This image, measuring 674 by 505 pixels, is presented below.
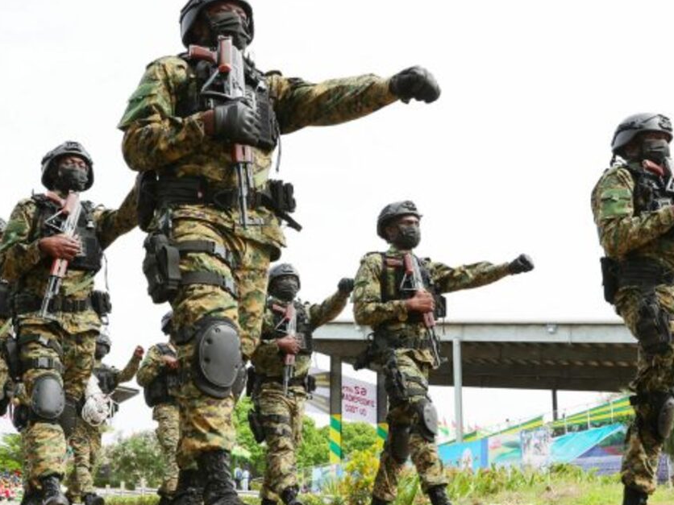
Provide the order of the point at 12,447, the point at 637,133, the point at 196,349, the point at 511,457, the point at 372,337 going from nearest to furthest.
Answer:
1. the point at 196,349
2. the point at 637,133
3. the point at 372,337
4. the point at 511,457
5. the point at 12,447

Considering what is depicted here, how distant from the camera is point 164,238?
425 centimetres

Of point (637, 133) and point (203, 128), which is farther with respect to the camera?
point (637, 133)

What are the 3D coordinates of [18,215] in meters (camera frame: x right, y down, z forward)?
(-2.10, -0.25, 6.77)

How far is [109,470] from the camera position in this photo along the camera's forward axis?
53869 millimetres

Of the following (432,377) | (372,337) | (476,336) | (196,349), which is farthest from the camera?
(432,377)

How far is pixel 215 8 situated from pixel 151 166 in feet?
2.86

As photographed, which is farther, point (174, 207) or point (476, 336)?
point (476, 336)

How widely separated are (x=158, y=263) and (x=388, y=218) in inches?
167

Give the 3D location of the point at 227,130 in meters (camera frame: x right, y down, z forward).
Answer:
(-0.45, -0.50, 4.20)

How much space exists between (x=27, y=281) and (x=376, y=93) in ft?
10.6

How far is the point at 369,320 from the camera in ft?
25.3

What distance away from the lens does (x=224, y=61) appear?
4568 millimetres

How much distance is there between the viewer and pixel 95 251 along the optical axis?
6.90m

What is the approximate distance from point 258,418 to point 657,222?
16.8 feet

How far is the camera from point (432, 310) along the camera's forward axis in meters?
7.72

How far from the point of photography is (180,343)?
4132 millimetres

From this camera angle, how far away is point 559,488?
1223 cm

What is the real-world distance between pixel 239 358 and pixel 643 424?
8.86 feet

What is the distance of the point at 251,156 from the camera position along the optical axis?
14.5ft

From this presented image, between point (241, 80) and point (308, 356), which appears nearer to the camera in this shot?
point (241, 80)

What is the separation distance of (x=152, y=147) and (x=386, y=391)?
3.88 m

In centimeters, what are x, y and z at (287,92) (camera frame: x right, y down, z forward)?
(-24, -77, 491)
